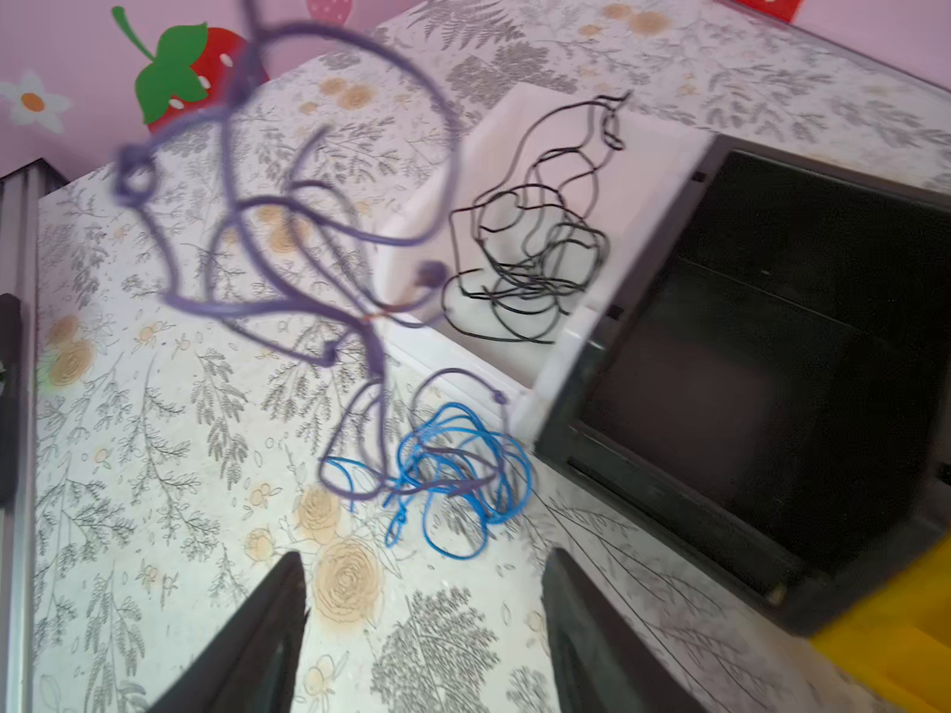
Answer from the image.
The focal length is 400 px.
(1) Going 4 cm along the direction the fingers point: short of the yellow bin at pixel (892,640) still? Answer yes or no.
Solution: no
(2) Operator check: the yellow bin at pixel (892,640) left or right of TCP?
Solution: right
(3) As the gripper's camera sees it, which way, up or down, to aim at the yellow bin at pixel (892,640)?
Solution: down
